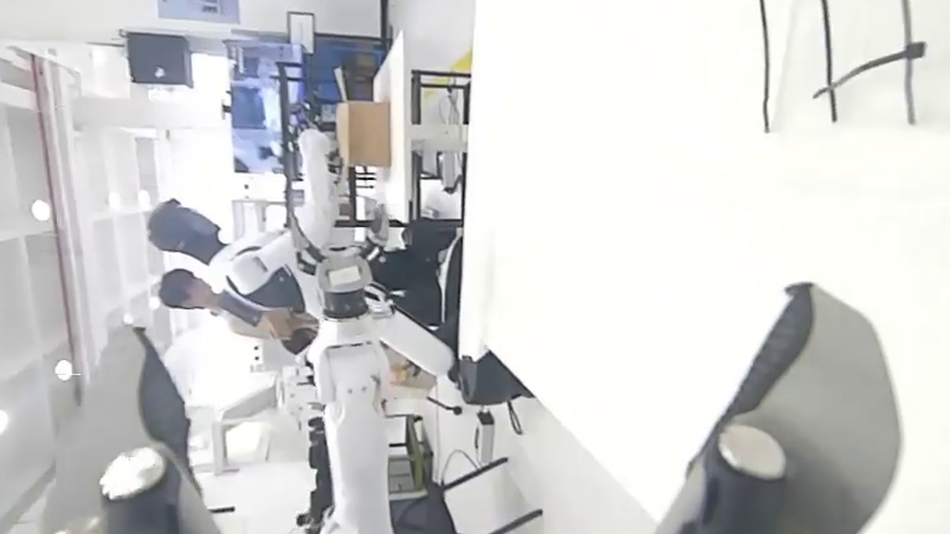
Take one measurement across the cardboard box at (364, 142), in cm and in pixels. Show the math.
Real span ≈ 22.9 cm
Endpoints: (364, 101), (364, 167)
Apparent span = 167 − 101 = 66 px
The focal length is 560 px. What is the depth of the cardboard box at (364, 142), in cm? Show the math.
Depth = focal length × real span ÷ apparent span = 560 × 22.9 ÷ 66 = 194.3 cm
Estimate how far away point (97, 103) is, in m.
5.221
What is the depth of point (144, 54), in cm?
492.0
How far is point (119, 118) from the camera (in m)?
5.301
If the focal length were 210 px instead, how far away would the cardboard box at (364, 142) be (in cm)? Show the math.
Depth = focal length × real span ÷ apparent span = 210 × 22.9 ÷ 66 = 72.9 cm
